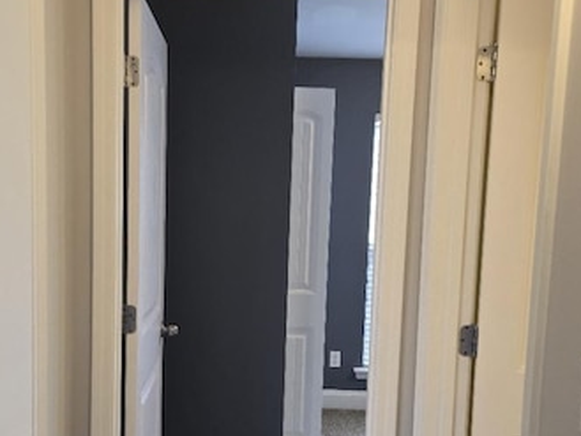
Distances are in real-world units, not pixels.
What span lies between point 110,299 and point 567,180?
4.25 ft

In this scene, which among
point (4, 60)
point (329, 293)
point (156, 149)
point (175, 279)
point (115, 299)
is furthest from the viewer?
point (329, 293)

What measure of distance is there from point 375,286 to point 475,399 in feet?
1.37

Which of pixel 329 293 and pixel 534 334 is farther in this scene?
pixel 329 293

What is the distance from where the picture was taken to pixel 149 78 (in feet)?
7.67

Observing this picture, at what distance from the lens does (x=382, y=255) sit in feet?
6.88

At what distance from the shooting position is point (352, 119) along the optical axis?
210 inches

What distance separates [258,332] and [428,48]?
168 centimetres

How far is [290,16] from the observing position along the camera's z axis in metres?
3.33

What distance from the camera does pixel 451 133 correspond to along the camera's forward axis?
203 cm

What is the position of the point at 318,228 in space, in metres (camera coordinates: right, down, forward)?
(0.14, 0.06, 3.85)

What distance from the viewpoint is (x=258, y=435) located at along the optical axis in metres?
3.35

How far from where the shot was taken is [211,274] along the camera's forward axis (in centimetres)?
331

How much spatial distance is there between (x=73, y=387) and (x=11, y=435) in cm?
39

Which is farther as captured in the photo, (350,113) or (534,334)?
(350,113)

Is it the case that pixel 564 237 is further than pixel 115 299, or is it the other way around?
pixel 115 299

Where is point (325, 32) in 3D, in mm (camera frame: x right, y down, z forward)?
(198, -1087, 4460)

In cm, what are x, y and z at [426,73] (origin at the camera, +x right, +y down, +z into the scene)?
(37, -39, 209)

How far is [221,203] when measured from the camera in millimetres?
3297

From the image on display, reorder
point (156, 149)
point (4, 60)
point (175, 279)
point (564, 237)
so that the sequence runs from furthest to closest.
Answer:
point (175, 279), point (156, 149), point (4, 60), point (564, 237)

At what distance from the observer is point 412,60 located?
6.83 ft

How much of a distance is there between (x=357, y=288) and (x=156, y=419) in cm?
287

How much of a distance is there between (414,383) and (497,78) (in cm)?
86
